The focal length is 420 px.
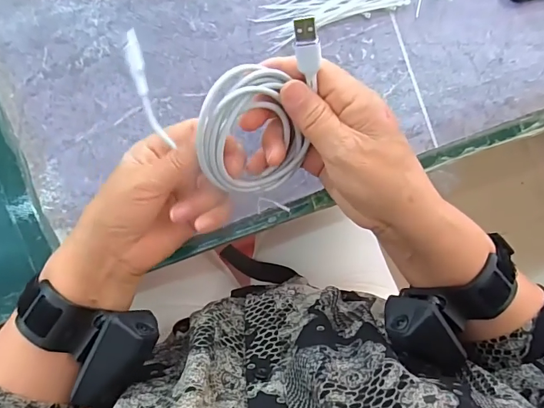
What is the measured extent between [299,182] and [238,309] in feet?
0.396

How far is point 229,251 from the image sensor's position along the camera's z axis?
0.719 m

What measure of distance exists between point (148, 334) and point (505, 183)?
1.327 metres

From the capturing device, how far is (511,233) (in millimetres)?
1318

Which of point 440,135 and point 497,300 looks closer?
point 497,300

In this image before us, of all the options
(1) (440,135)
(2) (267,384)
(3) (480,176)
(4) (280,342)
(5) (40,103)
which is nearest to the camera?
(2) (267,384)

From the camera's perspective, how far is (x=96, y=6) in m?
0.348

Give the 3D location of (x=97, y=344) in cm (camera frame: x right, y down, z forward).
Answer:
(-11.3, 9.1, 27.2)

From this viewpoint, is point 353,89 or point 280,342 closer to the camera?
point 353,89

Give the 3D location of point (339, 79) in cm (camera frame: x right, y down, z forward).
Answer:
(4.0, -7.5, 25.2)

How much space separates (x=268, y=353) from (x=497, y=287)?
0.160 meters

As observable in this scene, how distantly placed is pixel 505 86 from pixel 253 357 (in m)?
0.330

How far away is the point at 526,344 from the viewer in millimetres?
284

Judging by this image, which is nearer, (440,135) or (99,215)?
(99,215)

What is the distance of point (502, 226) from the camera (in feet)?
4.350

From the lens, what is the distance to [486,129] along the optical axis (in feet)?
1.273

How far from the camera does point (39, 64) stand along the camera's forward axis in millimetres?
343

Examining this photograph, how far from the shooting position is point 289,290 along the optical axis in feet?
1.179

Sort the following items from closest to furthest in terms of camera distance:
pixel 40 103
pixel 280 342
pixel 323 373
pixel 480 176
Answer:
1. pixel 323 373
2. pixel 280 342
3. pixel 40 103
4. pixel 480 176

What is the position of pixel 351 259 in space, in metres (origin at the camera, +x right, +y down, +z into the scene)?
(0.099, 0.069, 0.517)

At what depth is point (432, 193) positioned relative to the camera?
25.6 cm

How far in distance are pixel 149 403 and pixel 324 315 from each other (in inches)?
5.24

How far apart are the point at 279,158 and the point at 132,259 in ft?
0.395
